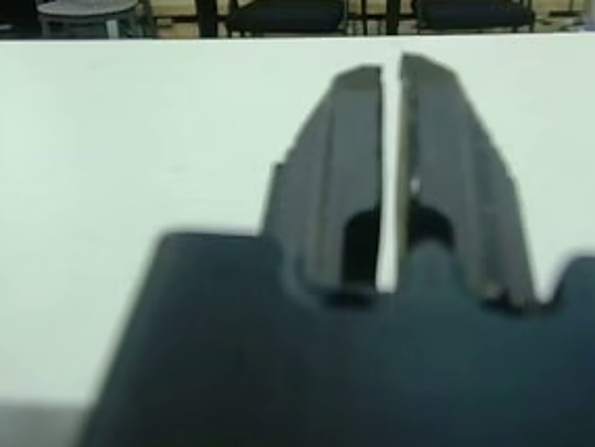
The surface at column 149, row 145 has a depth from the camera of 16.2 inches.
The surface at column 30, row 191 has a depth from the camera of 14.2 inches.
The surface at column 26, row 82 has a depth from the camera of 22.1 inches.
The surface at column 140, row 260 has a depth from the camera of 11.5 inches.
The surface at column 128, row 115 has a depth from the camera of 18.3 inches.
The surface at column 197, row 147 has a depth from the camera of 15.9 inches.
